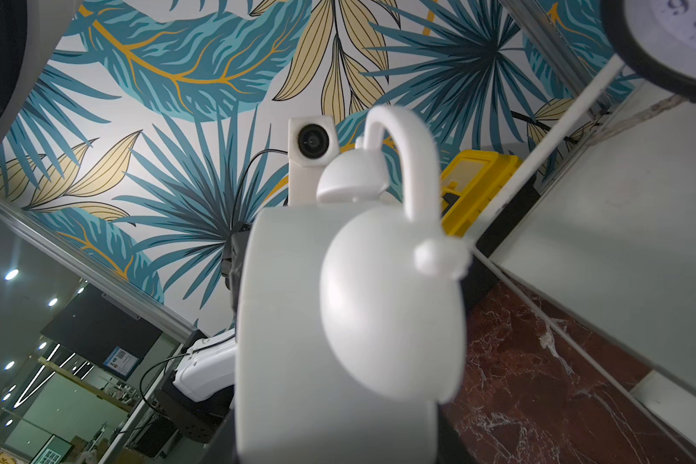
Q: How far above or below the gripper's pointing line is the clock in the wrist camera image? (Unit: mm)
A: up: 106 millimeters
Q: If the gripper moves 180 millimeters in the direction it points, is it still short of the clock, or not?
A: no
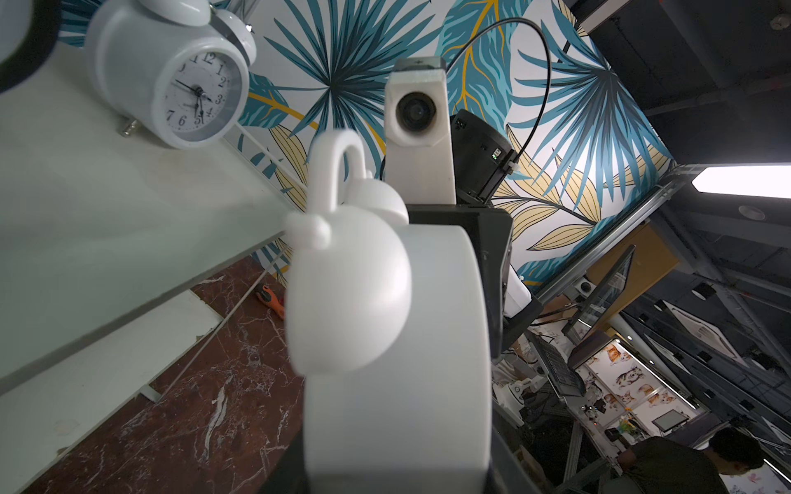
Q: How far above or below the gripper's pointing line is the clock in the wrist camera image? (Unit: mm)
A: up: 109 millimeters
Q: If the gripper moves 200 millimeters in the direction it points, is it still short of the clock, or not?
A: no
